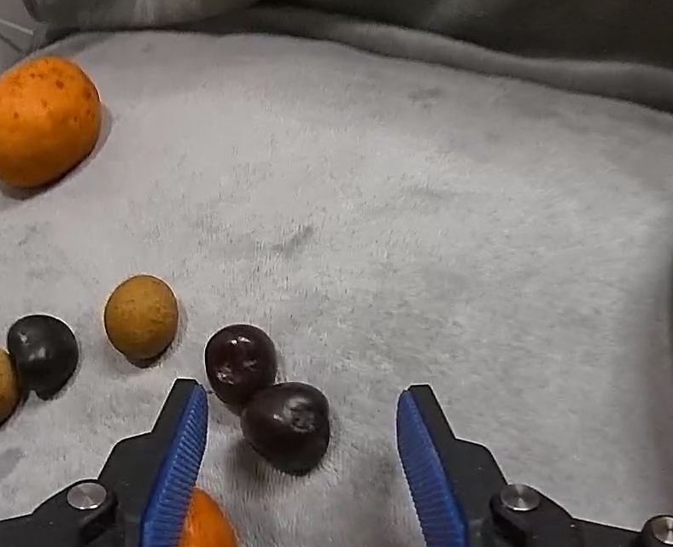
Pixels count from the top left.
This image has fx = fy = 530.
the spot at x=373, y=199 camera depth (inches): 7.5
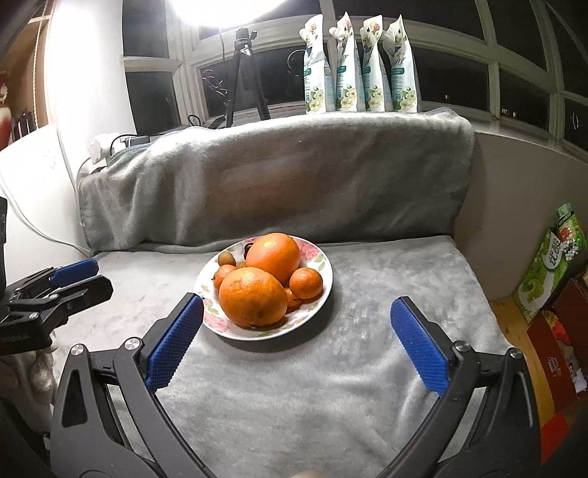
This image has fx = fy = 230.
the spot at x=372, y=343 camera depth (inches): 8.1
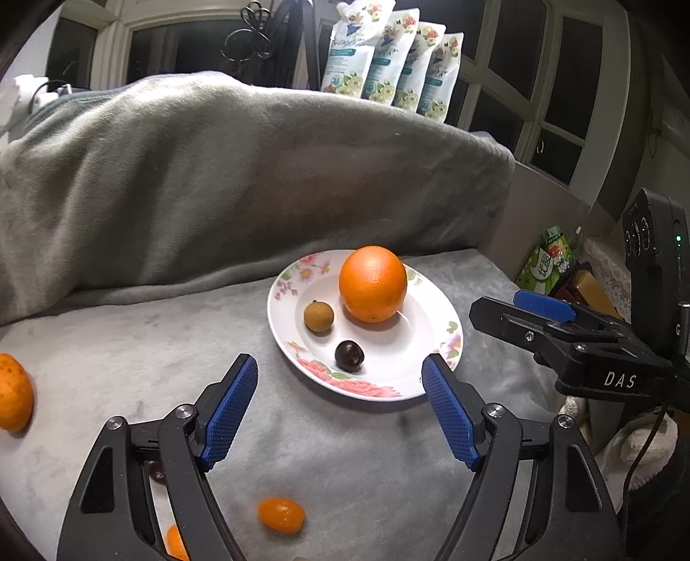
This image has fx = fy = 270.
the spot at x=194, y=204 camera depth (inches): 8.0
